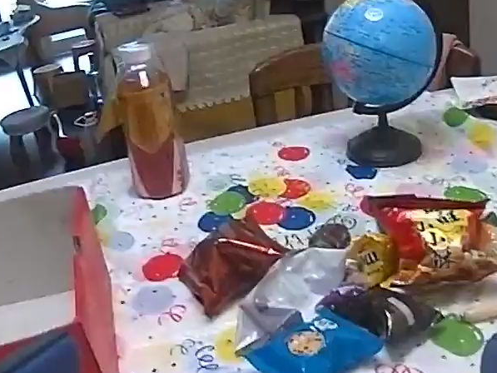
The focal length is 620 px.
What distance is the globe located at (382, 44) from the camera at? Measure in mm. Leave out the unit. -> 678
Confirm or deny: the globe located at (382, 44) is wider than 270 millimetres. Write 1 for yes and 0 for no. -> 0
